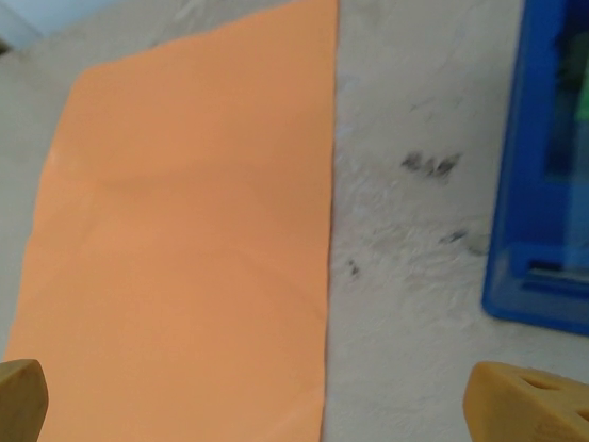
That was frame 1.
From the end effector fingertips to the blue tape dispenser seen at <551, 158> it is fifteen centimetres.
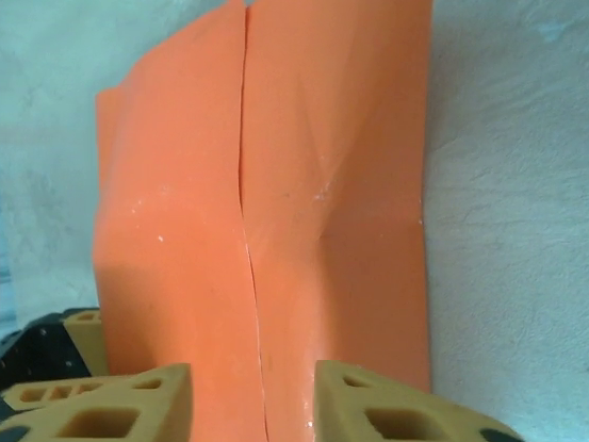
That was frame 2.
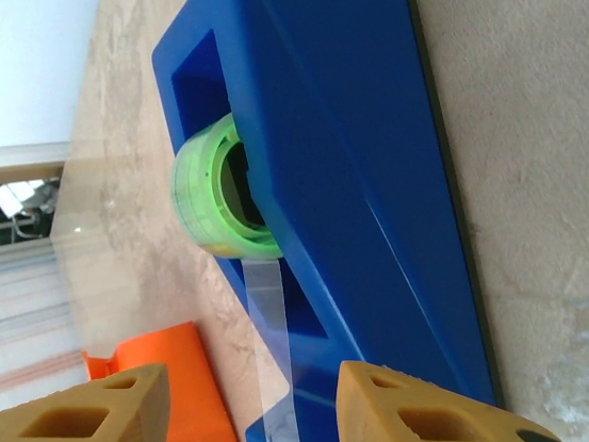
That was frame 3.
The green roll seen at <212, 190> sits five centimetres from the gripper's fingertips.
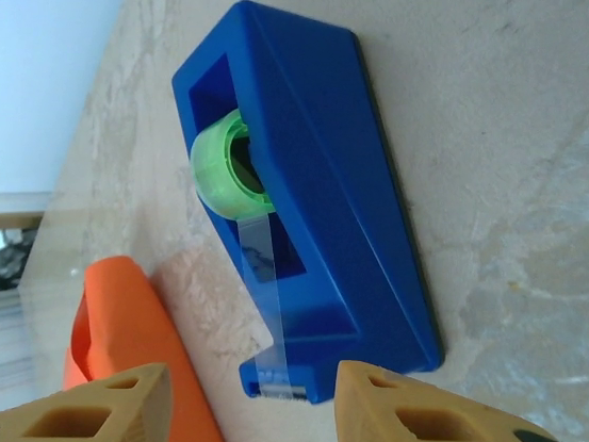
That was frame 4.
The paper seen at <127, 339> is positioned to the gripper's left.
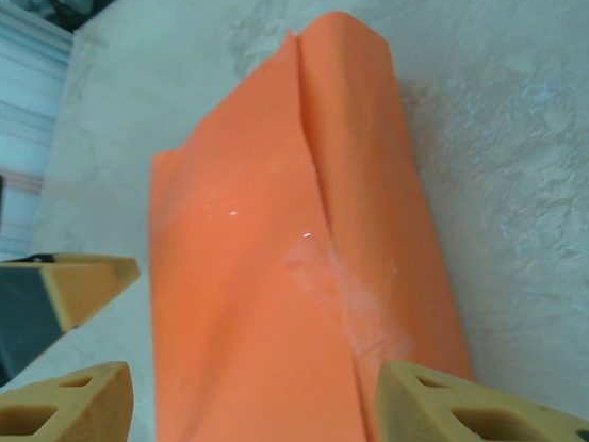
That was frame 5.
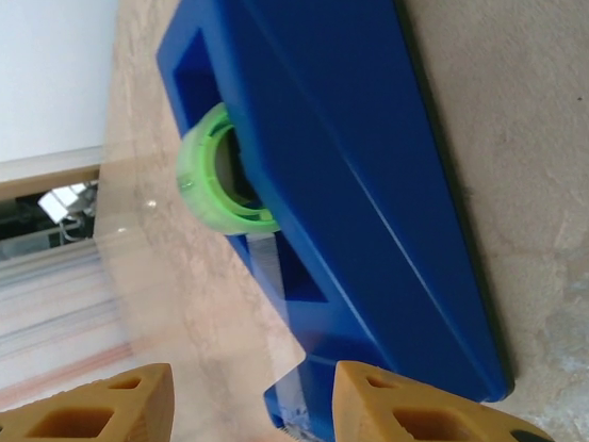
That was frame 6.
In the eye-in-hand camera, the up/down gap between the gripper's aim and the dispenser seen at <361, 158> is four centimetres up.
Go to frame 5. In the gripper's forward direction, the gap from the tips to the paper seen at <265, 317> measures seven centimetres.
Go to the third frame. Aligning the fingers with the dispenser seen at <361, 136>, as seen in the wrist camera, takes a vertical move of four centimetres up.
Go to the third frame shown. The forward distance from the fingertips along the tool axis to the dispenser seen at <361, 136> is four centimetres.
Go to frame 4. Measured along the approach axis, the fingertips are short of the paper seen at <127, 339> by seventeen centimetres.
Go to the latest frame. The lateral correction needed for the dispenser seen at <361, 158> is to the right.
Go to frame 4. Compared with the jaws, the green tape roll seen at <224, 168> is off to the left.
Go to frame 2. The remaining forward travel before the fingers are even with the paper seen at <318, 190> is six centimetres.
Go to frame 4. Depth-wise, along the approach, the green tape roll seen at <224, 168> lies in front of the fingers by seven centimetres.
